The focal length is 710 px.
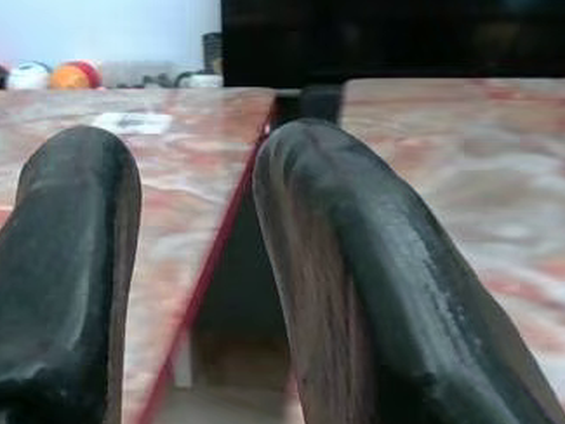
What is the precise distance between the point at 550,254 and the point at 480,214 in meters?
0.07

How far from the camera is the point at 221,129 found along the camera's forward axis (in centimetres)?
82.9

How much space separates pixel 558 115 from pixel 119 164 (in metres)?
0.81

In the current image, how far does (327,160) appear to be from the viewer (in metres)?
0.09

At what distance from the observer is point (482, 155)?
0.68 metres

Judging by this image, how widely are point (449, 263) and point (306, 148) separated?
0.086 ft

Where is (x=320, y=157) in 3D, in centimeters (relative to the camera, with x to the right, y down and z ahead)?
(0.4, -0.7, 8.7)

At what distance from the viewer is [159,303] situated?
43.5 centimetres

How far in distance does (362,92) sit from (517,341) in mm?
864

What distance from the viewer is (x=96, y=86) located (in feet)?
5.11

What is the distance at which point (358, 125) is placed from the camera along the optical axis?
78.4 cm

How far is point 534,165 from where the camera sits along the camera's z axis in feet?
2.12

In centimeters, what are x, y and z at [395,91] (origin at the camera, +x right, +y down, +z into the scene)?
(14.1, -15.3, 93.1)

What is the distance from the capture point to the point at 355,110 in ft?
2.79

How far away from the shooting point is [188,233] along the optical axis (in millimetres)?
534

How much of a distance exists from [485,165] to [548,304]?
25.1cm

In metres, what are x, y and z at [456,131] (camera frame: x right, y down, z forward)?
(0.177, -0.082, 0.760)
